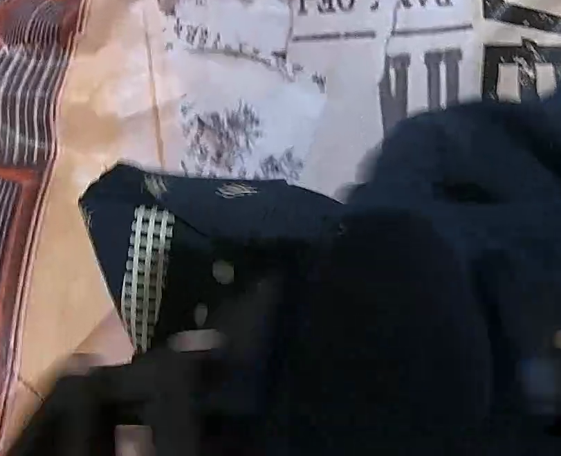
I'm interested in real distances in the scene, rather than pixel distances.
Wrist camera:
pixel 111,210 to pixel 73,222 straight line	26mm
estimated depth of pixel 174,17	154mm
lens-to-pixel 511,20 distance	126mm
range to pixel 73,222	153mm
